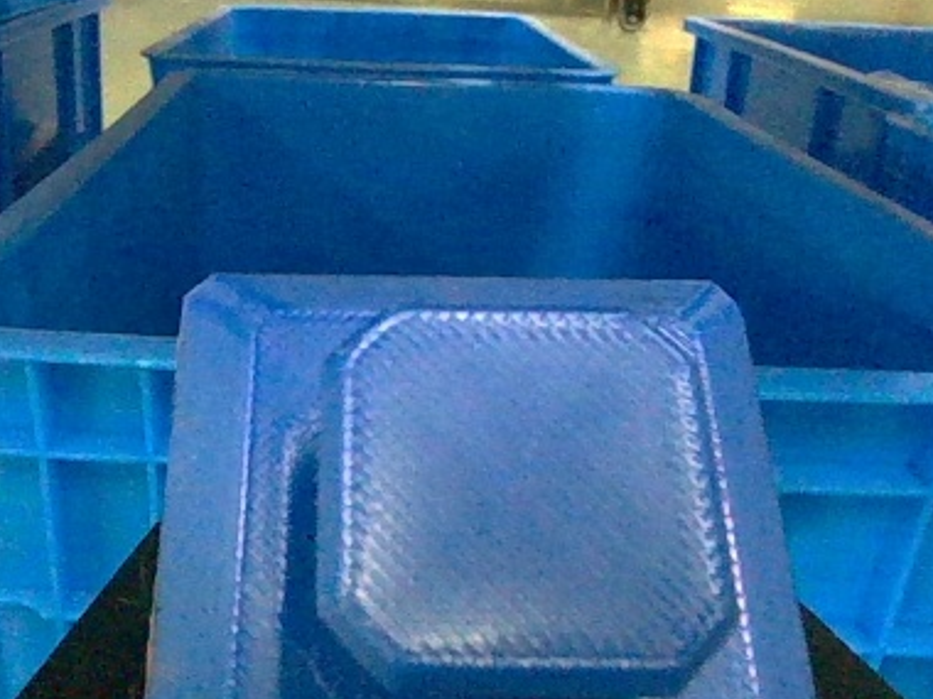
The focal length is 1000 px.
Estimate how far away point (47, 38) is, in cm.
87.4
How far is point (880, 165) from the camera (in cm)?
60.5
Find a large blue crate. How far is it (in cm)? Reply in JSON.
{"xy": [423, 35], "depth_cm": 102.6}
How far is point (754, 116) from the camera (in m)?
0.86
